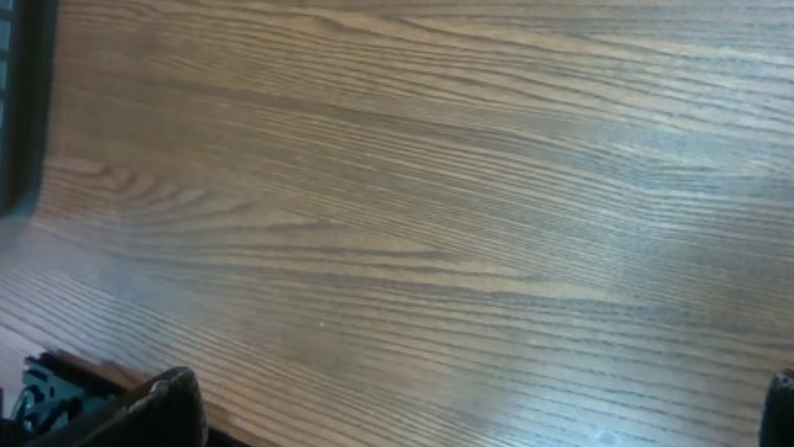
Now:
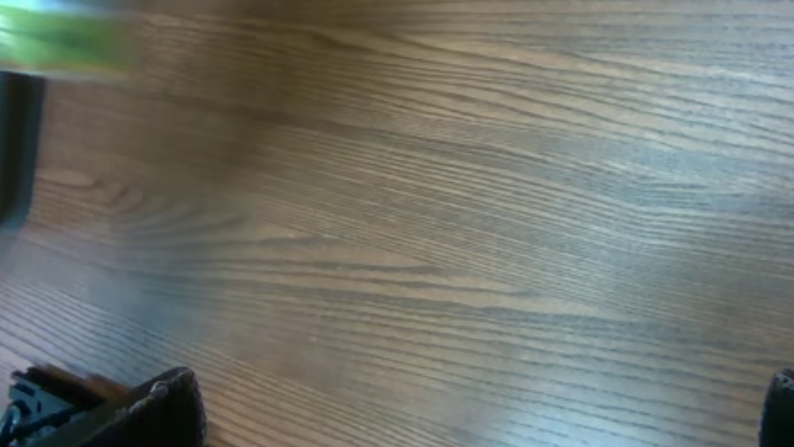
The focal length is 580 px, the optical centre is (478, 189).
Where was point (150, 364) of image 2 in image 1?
[161, 349]
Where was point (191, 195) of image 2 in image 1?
[198, 181]
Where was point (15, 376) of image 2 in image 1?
[28, 362]
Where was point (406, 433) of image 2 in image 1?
[415, 417]
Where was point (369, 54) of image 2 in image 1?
[375, 38]
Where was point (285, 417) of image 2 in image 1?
[294, 402]
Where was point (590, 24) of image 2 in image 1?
[598, 5]
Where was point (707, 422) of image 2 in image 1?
[716, 406]
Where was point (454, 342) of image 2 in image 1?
[462, 327]
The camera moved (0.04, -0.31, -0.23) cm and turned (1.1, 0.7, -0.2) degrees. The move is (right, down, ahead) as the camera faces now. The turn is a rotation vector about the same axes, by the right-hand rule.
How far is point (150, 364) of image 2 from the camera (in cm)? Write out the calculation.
In image 1: (161, 349)
Lens distortion: small
Corrected for the turn = (161, 349) rotated by (-1.1, -0.7, 0.2) degrees = (149, 361)
Parallax in y = 361 - 364 = -3 px, too small to triangulate
Depth ≈ 52.4 cm
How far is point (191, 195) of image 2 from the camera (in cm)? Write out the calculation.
In image 1: (198, 181)
Lens distortion: small
Corrected for the turn = (198, 181) rotated by (-1.1, -0.7, 0.2) degrees = (189, 191)
Parallax in y = 191 - 195 = -4 px, too small to triangulate
Depth ≈ 50.6 cm
